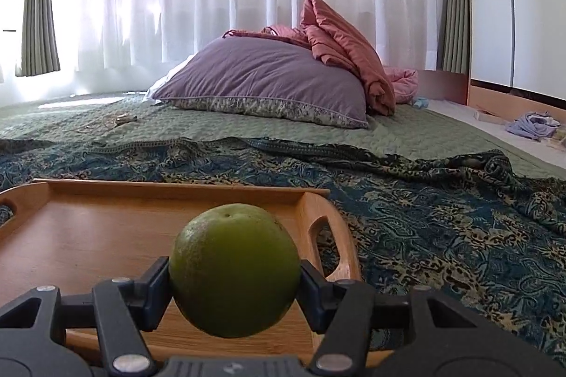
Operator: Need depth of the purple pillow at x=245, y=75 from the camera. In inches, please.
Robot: 39.4in
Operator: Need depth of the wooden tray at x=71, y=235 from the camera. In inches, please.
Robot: 12.6in
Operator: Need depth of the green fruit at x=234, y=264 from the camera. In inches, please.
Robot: 4.3in
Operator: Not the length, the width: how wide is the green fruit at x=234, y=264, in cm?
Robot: 4.5cm
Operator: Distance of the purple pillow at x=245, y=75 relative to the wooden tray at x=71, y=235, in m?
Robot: 0.797m
